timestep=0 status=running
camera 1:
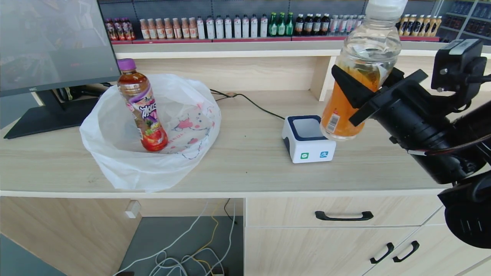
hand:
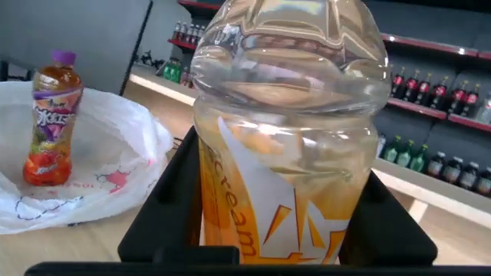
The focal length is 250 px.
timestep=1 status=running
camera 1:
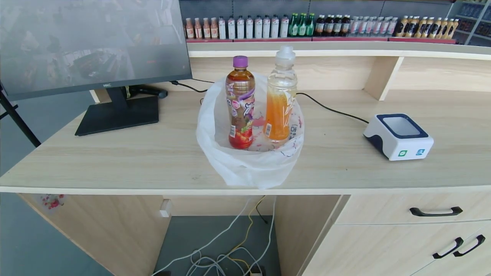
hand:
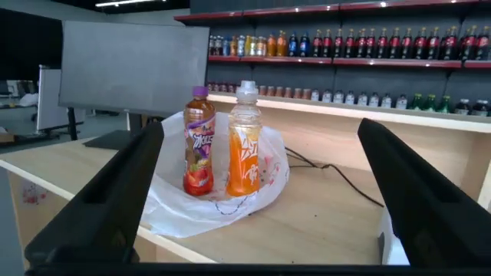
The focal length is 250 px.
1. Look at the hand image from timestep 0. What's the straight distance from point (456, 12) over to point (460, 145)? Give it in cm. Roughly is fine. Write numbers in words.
Eighty-three centimetres
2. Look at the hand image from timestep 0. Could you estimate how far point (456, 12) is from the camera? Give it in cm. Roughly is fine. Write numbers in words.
One hundred fifty centimetres
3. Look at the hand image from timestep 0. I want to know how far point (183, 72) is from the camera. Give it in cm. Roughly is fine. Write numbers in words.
Two hundred thirty centimetres
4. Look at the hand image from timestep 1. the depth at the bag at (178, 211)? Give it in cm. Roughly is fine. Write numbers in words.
Forty-two centimetres
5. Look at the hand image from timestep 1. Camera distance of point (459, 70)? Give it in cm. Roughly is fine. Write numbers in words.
One hundred seventy-two centimetres
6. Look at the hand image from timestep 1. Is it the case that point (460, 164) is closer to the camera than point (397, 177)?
No
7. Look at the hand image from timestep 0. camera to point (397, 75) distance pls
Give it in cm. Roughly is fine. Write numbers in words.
One hundred sixty-six centimetres
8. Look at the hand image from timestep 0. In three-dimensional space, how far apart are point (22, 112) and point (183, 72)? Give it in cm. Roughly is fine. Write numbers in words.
One hundred ninety-five centimetres
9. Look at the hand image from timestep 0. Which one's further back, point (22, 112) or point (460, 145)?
Point (460, 145)
